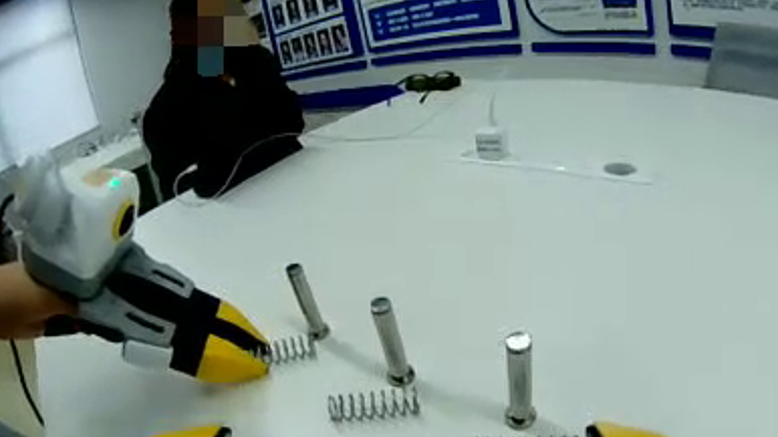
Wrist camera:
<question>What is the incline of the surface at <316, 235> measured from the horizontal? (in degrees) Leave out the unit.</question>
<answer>0</answer>
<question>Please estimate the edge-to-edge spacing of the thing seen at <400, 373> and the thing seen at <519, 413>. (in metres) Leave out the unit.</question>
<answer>0.064</answer>
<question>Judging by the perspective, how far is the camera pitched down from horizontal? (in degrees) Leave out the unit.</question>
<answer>25</answer>
